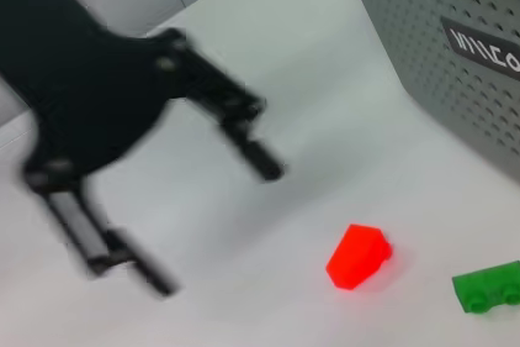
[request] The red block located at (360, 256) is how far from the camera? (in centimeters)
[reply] 39.0 cm
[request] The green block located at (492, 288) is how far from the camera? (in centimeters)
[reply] 34.2 cm
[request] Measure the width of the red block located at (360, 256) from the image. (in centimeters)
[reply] 2.4 cm
